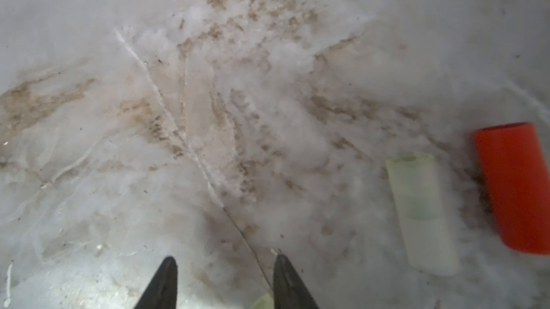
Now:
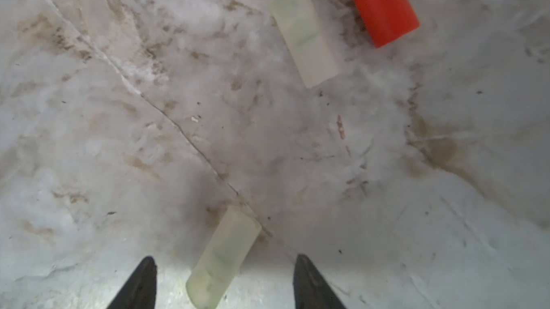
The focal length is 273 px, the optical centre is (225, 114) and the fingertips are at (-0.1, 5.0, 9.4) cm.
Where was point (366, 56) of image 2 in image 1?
[485, 242]
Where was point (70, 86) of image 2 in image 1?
[155, 178]
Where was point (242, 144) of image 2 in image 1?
[320, 296]
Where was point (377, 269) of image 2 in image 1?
out of view
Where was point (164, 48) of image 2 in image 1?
[259, 168]
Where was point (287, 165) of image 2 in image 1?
out of view
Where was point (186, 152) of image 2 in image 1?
[256, 283]
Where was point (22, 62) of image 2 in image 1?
[115, 140]
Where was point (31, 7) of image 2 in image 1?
[136, 89]
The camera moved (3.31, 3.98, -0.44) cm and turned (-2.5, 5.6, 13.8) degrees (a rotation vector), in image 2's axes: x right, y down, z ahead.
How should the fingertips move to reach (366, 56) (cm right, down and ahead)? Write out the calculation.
In image 1: (485, 242)
Lens distortion: small, but non-square pixels can throw off triangulation
Depth by eye ≈ 11.4 cm
Right of the camera = (x − centre x) × depth ÷ focal length = (366 − 225) × 11.4 ÷ 273 = 5.9 cm
Down from the camera = (y − centre y) × depth ÷ focal length = (56 − 114) × 11.4 ÷ 273 = -2.4 cm
Offset = (right, down, depth) − fingertips = (5.9, -2.4, 11.4) − (-0.1, 5.0, 9.4) = (6.0, -7.4, 2.0) cm
If I closed now, would that point be between the fingertips? no
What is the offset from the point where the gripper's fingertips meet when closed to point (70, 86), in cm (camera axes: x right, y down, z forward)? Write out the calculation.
In image 1: (155, 178)
Lens distortion: small
Corrected for the turn = (155, 178) rotated by (2.5, -5.6, -13.8) degrees = (143, 185)
Shift in y = 185 − 86 = 99 px
Pixels from centre = 185 − 114 = 71 px
Depth = (focal length × move down − pixels from centre × move ahead) ÷ shift = (273 × 3.98 − 71 × (-0.44)) ÷ 99 = (1086.54 − (-31.24)) ÷ 99 = 1117.78 ÷ 99 = 11.3 cm
Right of the camera = (x − centre x) × depth ÷ focal length = (70 − 225) × 11.3 ÷ 273 = -6.4 cm
Down from the camera = (y − centre y) × depth ÷ focal length = (86 − 114) × 11.3 ÷ 273 = -1.2 cm
Offset = (right, down, depth) − fingertips = (-6.4, -1.2, 11.3) − (-0.1, 5.0, 9.4) = (-6.3, -6.2, 1.9) cm
If I closed now, would that point be between the fingertips? no
